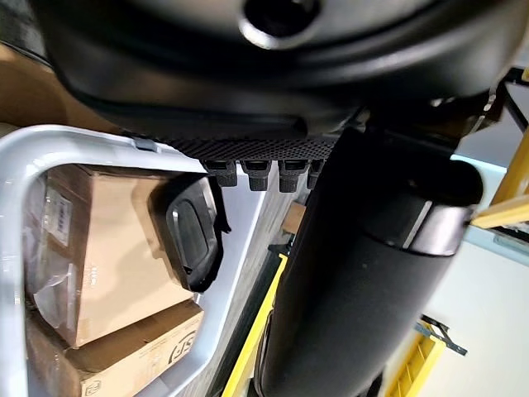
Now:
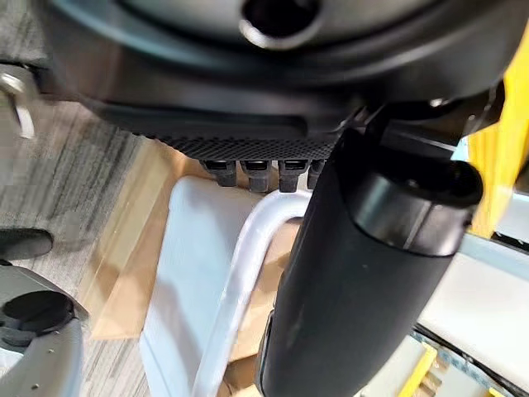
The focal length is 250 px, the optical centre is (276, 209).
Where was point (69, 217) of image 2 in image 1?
out of view
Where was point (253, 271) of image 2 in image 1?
[9, 245]
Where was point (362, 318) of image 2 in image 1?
on the gripper
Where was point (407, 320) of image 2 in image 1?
on the gripper
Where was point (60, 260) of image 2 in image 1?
out of view
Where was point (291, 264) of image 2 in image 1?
on the gripper
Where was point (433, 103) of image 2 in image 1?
on the gripper
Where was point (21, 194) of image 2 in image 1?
out of view
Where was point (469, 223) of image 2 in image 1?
on the gripper
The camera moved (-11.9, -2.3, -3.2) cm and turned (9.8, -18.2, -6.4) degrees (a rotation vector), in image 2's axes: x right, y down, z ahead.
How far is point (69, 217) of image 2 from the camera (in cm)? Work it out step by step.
Match in image 1: out of view, so can't triangulate
Depth ≈ 53.7 cm
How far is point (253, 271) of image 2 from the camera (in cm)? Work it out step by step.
Match in image 1: (9, 245)
Lens distortion: small
Without the rotation = (9, 245) rotated by (-9.8, 18.2, 6.4) degrees = (131, 256)
Parallax in x = 131 - 253 = -122 px
Pixels from centre = 131 - 276 = -145 px
Depth = (focal length × move right - pixels from centre × move ahead) / parallax = (250 × (-11.9) - (-145) × (-3.2)) / (-122) = (-2975 - 464) / (-122) = -3439 / (-122) = 28.2 cm
